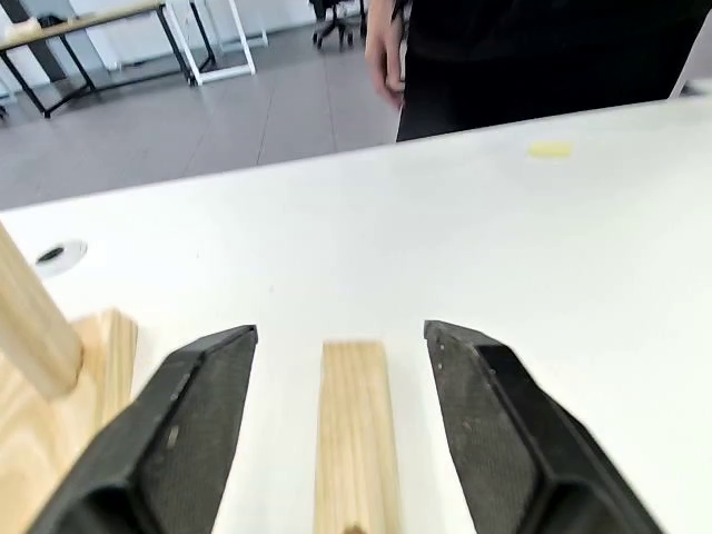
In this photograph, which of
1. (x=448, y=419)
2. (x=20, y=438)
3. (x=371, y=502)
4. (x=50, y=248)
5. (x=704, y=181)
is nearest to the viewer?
(x=448, y=419)

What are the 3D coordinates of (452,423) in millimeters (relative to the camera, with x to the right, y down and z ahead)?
(26, 31, 84)

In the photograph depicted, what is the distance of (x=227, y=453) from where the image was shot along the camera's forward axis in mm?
80

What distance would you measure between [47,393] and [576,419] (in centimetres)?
26.4

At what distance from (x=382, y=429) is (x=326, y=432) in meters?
0.027

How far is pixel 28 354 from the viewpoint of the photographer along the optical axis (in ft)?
0.608

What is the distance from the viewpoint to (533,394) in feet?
0.203

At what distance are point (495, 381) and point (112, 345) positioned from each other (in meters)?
0.248

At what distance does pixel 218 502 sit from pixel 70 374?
19.5 cm

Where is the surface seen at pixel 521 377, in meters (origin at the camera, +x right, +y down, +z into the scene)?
(0.033, 0.015, 0.065)

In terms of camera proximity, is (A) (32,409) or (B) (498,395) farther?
(A) (32,409)

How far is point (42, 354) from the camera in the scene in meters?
0.191

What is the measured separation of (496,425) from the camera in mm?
62

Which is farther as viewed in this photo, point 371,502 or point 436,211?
point 436,211

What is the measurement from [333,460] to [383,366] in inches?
2.08

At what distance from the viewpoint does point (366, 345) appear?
19.5 cm

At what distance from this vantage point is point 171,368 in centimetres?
6.9

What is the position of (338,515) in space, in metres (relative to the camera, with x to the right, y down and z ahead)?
(-0.004, 0.090, 0.139)

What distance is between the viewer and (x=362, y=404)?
171 mm

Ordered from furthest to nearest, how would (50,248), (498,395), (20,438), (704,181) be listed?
(50,248) → (704,181) → (20,438) → (498,395)

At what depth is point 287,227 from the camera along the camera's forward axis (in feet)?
1.003
